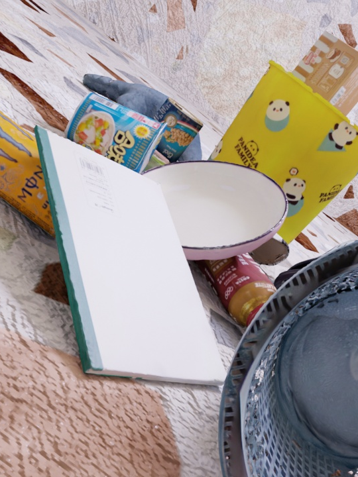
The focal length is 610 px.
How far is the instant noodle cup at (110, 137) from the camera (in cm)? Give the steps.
Opposite edges: (74, 112), (154, 151)
Physical size ≈ 11.9 cm
Apparent size = √((154 - 74)² + (151 - 112)²) = 89 px
Depth = focal length × physical size / apparent size = 610 × 11.9 / 89 = 81.6 cm
